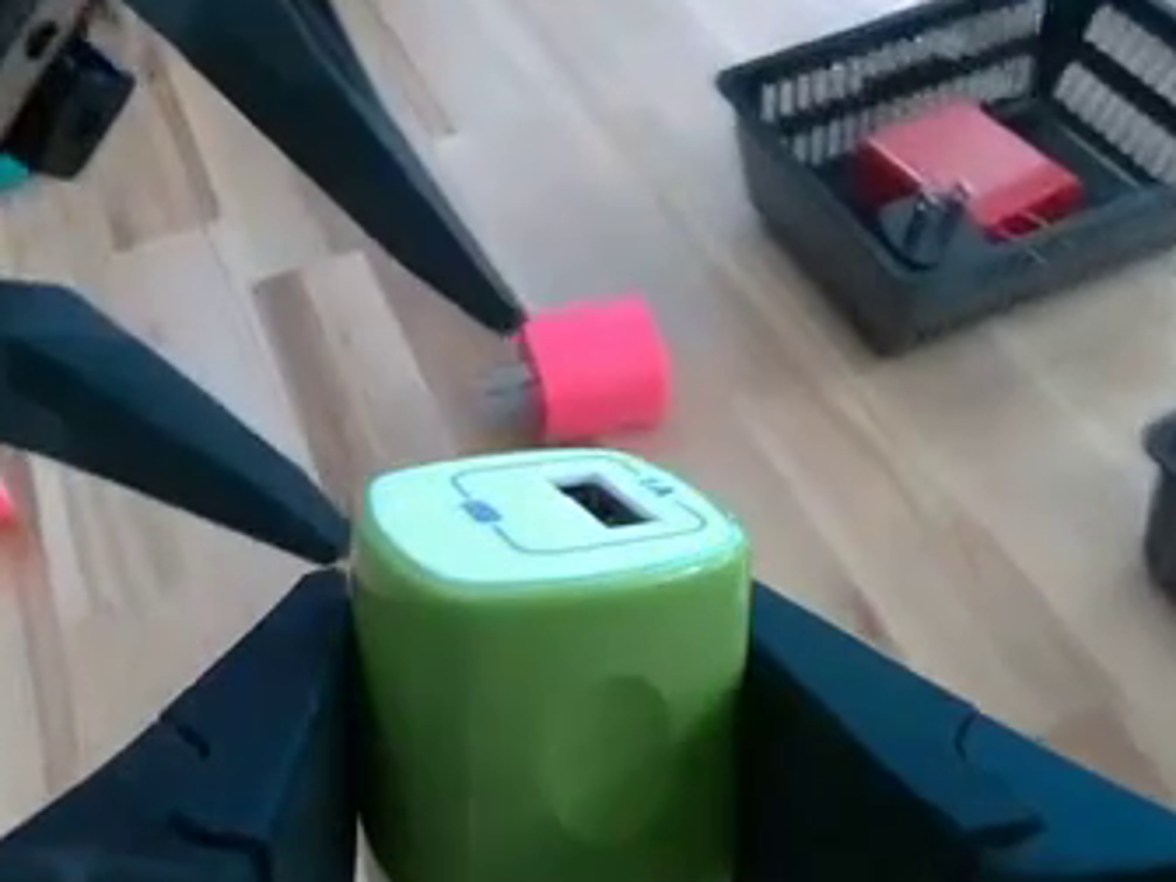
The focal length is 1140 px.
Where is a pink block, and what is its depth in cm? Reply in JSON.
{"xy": [596, 369], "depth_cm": 34.1}
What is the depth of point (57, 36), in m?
0.159
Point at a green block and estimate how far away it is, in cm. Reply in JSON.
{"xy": [551, 680], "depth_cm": 8.1}
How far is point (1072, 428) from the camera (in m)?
0.349
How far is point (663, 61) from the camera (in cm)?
48.1
